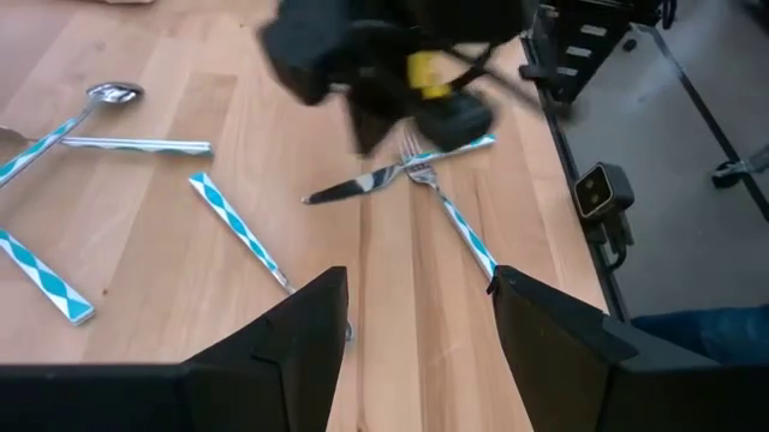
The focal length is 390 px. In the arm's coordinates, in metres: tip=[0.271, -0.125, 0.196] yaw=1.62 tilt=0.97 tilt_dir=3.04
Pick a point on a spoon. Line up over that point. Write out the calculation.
Spoon: at (113, 94)
Going straight down, the gripper lands at: (342, 407)
Offset right in the image ≈ -0.237 m
Offset up in the image ≈ 0.261 m
Image right, in the arm's axes = (cos(yaw), sin(yaw)) = (cos(1.62), sin(1.62)) = (-0.049, 0.999)
Image up, in the arm's axes = (-sin(yaw), cos(yaw)) = (-0.999, -0.049)
Move = offset right · image right + offset up · image up = -0.237 · (-0.049, 0.999) + 0.261 · (-0.999, -0.049) = (-0.249, -0.250) m
New position = tip + move = (0.271, -0.125) + (-0.249, -0.250) = (0.022, -0.375) m
Length of the move = √((-0.249)² + (-0.250)²) = 0.353 m
Already lined up (within 0.02 m)? 0.353 ≥ 0.02, so no
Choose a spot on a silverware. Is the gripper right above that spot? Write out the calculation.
Silverware: at (369, 181)
Going straight down, the gripper lands at: (342, 407)
Offset right in the image ≈ 0.013 m
Offset up in the image ≈ 0.202 m
Image right, in the arm's axes = (cos(yaw), sin(yaw)) = (cos(1.62), sin(1.62)) = (-0.049, 0.999)
Image up, in the arm's axes = (-sin(yaw), cos(yaw)) = (-0.999, -0.049)
Move = offset right · image right + offset up · image up = 0.013 · (-0.049, 0.999) + 0.202 · (-0.999, -0.049) = (-0.202, 0.003) m
New position = tip + move = (0.271, -0.125) + (-0.202, 0.003) = (0.069, -0.122) m
Length of the move = √((-0.202)² + 0.003²) = 0.202 m
Lined up (within 0.02 m)? 0.202 ≥ 0.02, so no
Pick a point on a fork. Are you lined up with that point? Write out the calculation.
Fork: at (421, 173)
Going straight down, the gripper lands at: (342, 407)
Offset right in the image ≈ 0.064 m
Offset up in the image ≈ 0.217 m
Image right, in the arm's axes = (cos(yaw), sin(yaw)) = (cos(1.62), sin(1.62)) = (-0.049, 0.999)
Image up, in the arm's axes = (-sin(yaw), cos(yaw)) = (-0.999, -0.049)
Move = offset right · image right + offset up · image up = 0.064 · (-0.049, 0.999) + 0.217 · (-0.999, -0.049) = (-0.220, 0.053) m
New position = tip + move = (0.271, -0.125) + (-0.220, 0.053) = (0.051, -0.072) m
Length of the move = √((-0.220)² + 0.053²) = 0.226 m
Lined up (within 0.02 m)? 0.226 ≥ 0.02, so no
